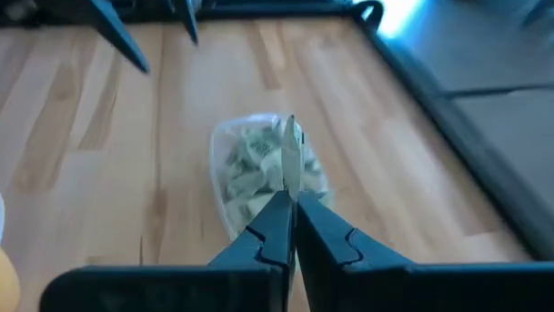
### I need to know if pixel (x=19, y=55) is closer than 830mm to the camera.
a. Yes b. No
a. Yes

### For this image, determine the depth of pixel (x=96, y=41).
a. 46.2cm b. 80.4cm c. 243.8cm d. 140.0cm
a. 46.2cm

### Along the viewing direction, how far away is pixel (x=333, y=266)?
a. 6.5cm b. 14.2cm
a. 6.5cm

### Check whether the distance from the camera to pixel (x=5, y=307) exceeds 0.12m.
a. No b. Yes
b. Yes

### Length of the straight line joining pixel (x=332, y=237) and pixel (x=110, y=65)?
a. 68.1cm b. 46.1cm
b. 46.1cm

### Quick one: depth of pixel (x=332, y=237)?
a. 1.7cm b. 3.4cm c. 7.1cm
c. 7.1cm

